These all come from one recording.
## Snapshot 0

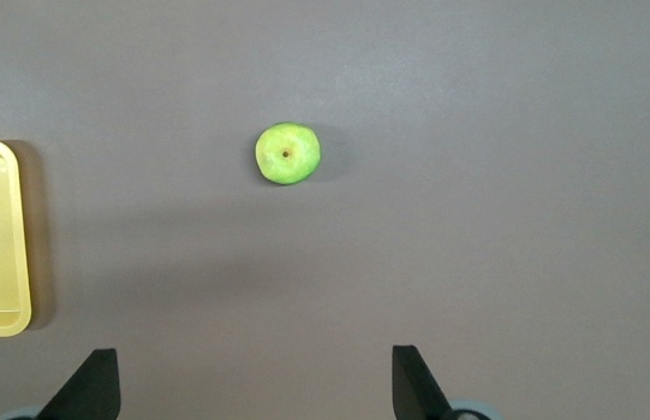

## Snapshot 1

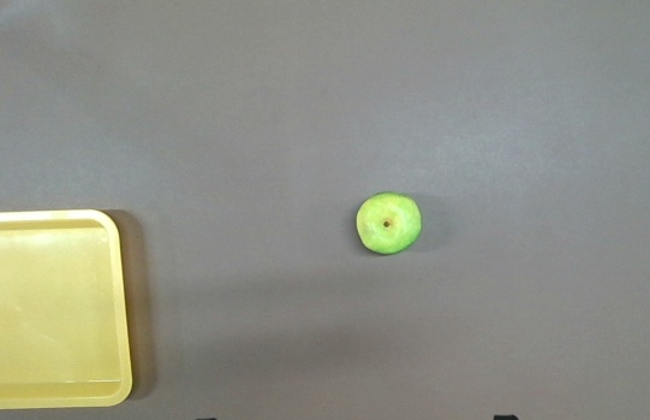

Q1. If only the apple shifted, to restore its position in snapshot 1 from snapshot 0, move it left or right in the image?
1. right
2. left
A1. 1

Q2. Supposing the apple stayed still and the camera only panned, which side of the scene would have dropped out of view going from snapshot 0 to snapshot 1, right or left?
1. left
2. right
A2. 2

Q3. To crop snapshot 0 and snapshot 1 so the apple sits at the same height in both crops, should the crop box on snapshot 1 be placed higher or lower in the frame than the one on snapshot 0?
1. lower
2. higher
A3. 1

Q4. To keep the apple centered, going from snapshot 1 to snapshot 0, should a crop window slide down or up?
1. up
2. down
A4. 1

